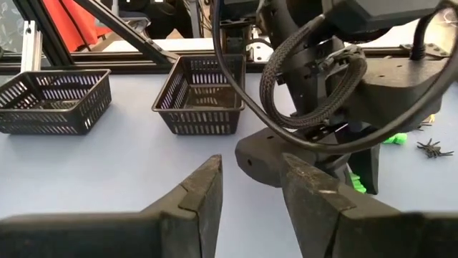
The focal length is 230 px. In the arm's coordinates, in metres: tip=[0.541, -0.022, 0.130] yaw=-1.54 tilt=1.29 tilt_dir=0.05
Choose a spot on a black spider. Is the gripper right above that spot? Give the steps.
Black spider: pixel (431, 149)
Where the gripper would land: below the image
Offset right in the image ≈ 0.225 m
Offset up in the image ≈ 0.128 m
Image right, in the arm's axes = (cos(yaw), sin(yaw)) = (cos(-1.54), sin(-1.54)) = (0.031, -1.000)
Image up, in the arm's axes = (-sin(yaw), cos(yaw)) = (1.000, 0.031)
Move = offset right · image right + offset up · image up = 0.225 · (0.031, -1.000) + 0.128 · (1.000, 0.031) = (0.135, -0.221) m
New position = tip + move = (0.541, -0.022) + (0.135, -0.221) = (0.676, -0.243) m
Distance to move = √(0.135² + (-0.221)²) = 0.259 m
Lined up (within 0.02 m)? 0.259 ≥ 0.02, so no
